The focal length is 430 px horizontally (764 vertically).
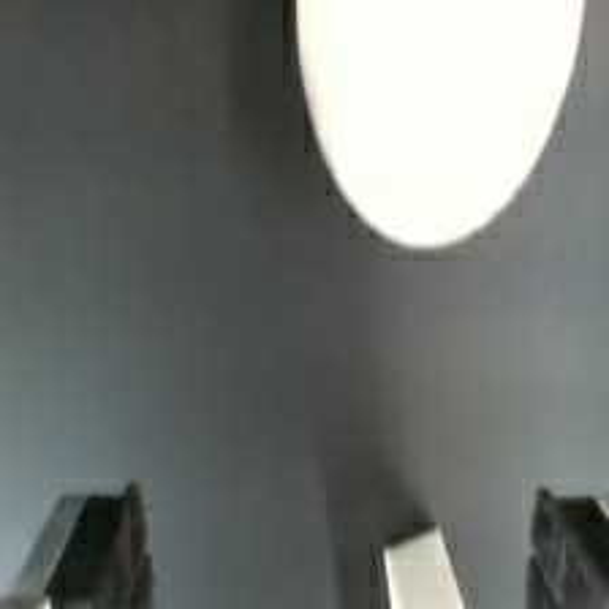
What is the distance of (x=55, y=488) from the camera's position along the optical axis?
14.6 centimetres

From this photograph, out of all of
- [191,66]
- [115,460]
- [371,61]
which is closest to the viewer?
[371,61]

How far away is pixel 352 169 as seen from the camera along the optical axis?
90 millimetres

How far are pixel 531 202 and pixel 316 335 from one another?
0.07 m

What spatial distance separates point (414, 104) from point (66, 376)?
12.0cm

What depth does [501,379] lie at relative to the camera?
14.8 cm

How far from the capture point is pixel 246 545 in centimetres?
15.4

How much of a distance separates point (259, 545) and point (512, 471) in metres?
0.09

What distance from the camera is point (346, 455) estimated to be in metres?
0.15

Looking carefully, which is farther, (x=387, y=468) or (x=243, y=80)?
(x=387, y=468)

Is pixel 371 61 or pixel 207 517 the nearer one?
pixel 371 61

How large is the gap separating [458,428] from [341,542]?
0.156 feet

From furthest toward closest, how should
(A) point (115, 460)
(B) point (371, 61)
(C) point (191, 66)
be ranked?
(A) point (115, 460) → (C) point (191, 66) → (B) point (371, 61)

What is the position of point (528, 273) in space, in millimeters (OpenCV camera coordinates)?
(73, -5, 142)

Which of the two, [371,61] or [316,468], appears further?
[316,468]

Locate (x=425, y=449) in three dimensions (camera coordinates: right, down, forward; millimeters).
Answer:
(41, 30, 152)

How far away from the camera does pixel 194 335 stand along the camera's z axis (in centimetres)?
13.9

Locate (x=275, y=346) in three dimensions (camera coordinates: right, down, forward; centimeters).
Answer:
(-1.1, 0.9, 14.2)

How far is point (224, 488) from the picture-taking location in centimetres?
15.0

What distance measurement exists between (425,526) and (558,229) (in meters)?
0.07

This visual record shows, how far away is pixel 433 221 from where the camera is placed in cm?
9.1

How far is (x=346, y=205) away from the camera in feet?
0.44

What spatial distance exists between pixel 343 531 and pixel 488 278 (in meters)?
0.07
